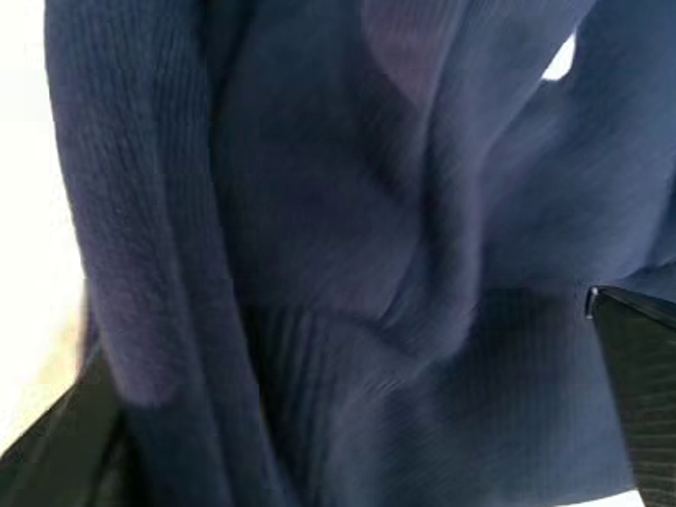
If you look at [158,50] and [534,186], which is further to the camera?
[534,186]

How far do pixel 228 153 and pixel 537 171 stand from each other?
4.7 centimetres

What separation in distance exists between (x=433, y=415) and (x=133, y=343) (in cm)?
5.1

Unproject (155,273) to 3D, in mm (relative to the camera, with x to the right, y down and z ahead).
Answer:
(-18, 2, 65)

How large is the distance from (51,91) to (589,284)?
3.23 inches

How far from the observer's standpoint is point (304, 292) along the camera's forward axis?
82mm

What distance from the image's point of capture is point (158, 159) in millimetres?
67

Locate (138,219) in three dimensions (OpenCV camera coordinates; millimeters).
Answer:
(-20, -3, 65)

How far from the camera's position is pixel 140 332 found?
6.5 cm

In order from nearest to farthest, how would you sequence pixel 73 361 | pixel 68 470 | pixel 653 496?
pixel 68 470 < pixel 653 496 < pixel 73 361

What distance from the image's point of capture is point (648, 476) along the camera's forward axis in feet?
0.275

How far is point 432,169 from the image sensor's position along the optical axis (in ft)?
0.280

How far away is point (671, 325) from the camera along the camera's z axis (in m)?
0.077

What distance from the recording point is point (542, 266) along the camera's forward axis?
102mm

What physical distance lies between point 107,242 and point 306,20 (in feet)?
0.126

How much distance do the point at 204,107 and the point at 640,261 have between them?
7.6cm

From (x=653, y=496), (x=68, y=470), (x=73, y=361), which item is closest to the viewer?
(x=68, y=470)

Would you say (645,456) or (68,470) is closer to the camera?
(68,470)

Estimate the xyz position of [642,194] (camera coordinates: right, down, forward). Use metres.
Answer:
(0.049, -0.010, 0.102)

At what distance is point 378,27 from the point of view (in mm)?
82

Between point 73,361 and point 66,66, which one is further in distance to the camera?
point 73,361

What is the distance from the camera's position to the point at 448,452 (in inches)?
3.94
